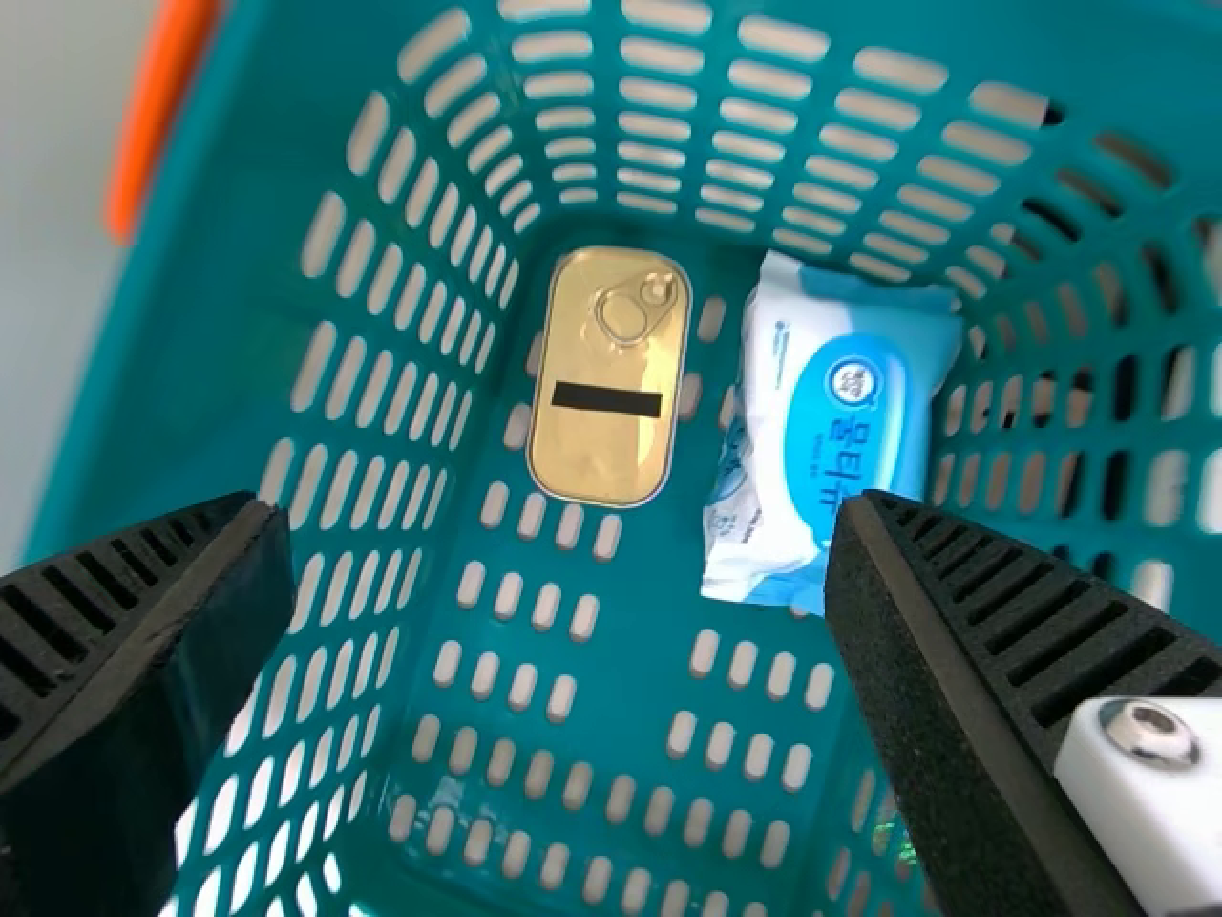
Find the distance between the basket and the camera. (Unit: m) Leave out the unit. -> 0.153
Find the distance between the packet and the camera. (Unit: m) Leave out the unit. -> 0.285
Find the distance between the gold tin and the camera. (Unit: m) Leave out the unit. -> 0.295
